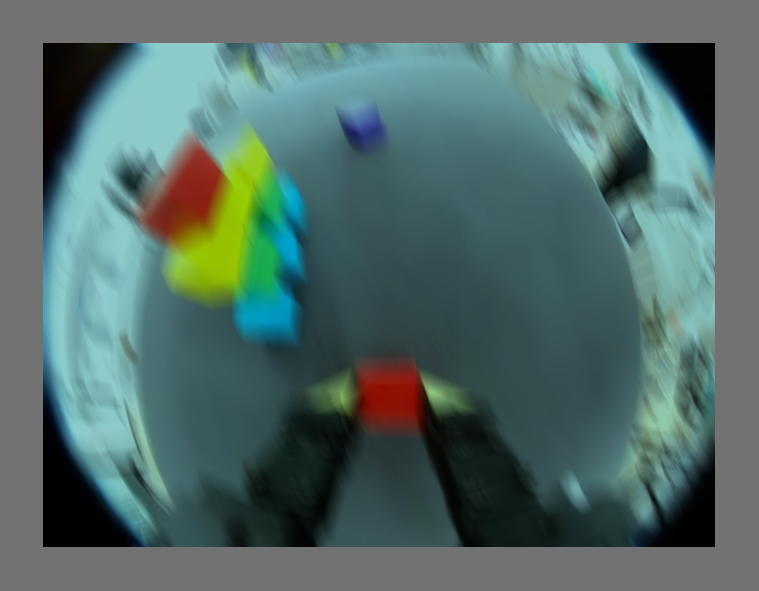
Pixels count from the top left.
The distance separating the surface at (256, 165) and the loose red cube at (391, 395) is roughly 14.7 centimeters.
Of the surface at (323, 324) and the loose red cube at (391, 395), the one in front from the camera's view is the loose red cube at (391, 395).
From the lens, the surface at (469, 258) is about 14.5 centimeters away.
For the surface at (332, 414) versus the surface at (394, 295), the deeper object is the surface at (394, 295).
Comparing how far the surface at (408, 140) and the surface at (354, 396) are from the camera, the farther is the surface at (408, 140).
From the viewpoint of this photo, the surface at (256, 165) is 9.2 centimeters away.
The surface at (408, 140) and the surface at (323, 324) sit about 19.2 centimeters from each other.
